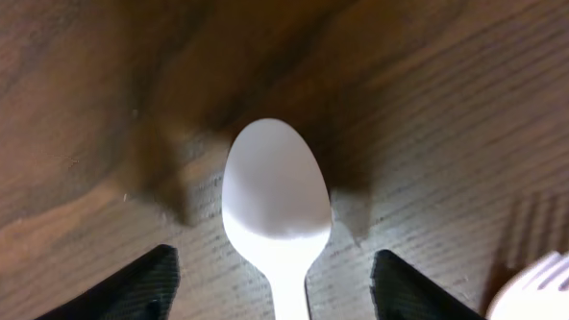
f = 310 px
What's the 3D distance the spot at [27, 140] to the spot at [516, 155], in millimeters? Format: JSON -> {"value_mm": 153}
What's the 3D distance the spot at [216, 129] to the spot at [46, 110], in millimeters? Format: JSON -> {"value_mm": 54}
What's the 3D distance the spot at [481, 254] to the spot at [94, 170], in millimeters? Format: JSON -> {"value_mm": 133}
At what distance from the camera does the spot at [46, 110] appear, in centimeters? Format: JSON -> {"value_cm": 9.4}
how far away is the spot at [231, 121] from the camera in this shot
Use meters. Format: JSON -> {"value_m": 0.093}
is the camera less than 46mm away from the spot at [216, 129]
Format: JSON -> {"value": false}
